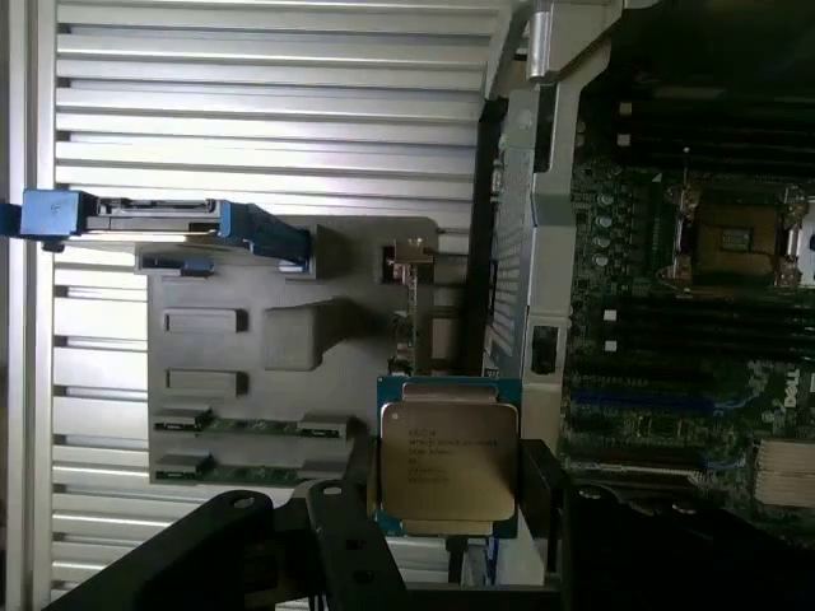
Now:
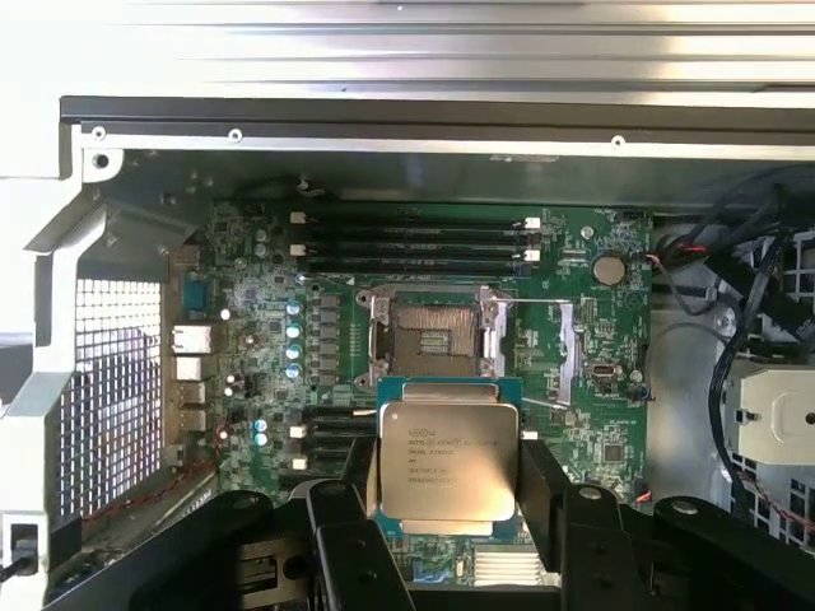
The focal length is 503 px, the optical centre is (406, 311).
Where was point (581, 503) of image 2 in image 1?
on the gripper
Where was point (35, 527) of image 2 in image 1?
[554, 332]
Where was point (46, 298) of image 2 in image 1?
[546, 126]
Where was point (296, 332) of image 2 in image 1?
[609, 222]
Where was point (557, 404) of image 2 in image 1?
out of view
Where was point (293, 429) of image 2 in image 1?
[607, 312]
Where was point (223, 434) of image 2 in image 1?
hidden
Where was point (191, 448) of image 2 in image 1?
hidden
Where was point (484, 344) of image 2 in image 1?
[788, 242]
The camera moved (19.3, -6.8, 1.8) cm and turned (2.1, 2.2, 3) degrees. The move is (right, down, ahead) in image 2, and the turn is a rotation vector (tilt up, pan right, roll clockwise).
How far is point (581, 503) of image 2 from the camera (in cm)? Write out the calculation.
In image 1: it moves with the camera, so can't triangulate
Estimated depth ≈ 10.2 cm
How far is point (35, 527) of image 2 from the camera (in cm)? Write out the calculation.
In image 1: (554, 332)
Lens distortion: small
Corrected for the turn = (554, 332) rotated by (-2.1, -2.2, -3) degrees = (535, 343)
Parallax in x = 535 − 35 = 500 px
Pixels from centre = 535 − 406 = 129 px
Depth = (focal length × move right − pixels from centre × move ahead) / parallax = (503 × 19.3 − 129 × 1.8) / 500 = (9707.9 − 232.2) / 500 = 9475.7 / 500 = 19.0 cm
